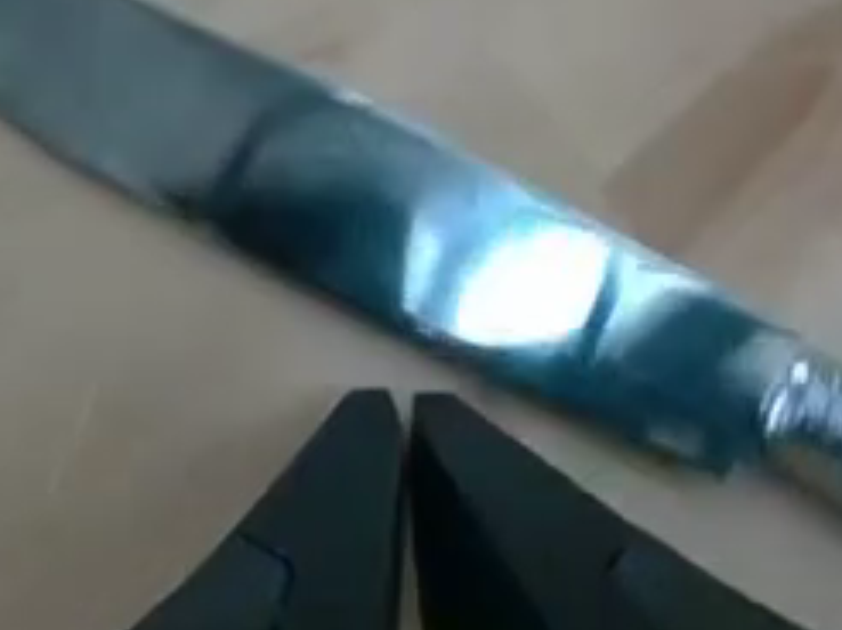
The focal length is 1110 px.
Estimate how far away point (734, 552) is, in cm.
11.5
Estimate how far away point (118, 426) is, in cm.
10.8
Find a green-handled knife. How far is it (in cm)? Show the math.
Pixel: (350, 200)
Endpoints: (511, 382), (594, 221)
Apparent size = sqrt((594 - 511)^2 + (382 - 221)^2) = 181 px
Real size ≈ 2.0 cm
Depth = focal length * real size / apparent size = 1110 * 2.0 / 181 = 12.3 cm
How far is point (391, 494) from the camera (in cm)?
8.1
